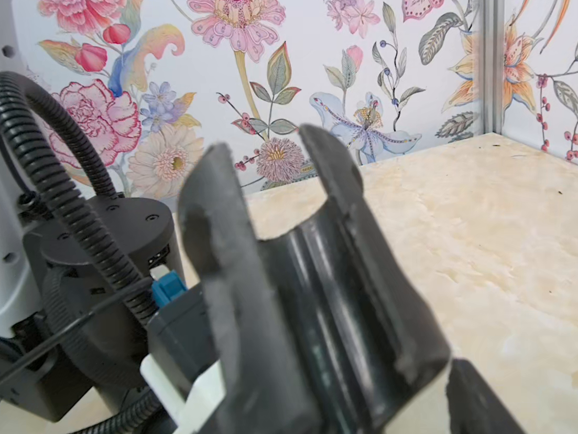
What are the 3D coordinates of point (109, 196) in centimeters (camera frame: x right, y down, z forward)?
(-10.3, -1.3, 23.6)

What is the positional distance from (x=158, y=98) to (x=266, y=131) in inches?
7.10

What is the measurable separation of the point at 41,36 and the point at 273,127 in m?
0.354

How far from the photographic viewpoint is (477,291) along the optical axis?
1.029 ft

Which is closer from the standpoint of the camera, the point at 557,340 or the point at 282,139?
the point at 557,340

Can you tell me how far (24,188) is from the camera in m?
0.205

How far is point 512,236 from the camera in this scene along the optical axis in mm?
362

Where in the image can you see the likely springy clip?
(329, 296)

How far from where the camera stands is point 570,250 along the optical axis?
32.0 cm

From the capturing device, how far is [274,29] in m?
0.590

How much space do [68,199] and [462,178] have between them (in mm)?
497

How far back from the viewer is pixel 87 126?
2.093 feet

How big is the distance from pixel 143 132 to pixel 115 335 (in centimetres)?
52.9

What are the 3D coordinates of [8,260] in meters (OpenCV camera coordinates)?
(-0.137, 0.019, 0.212)

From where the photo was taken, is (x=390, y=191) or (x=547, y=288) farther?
(x=390, y=191)

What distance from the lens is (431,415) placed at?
23.9cm

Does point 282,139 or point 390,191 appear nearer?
point 390,191

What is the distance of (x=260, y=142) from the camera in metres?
0.663
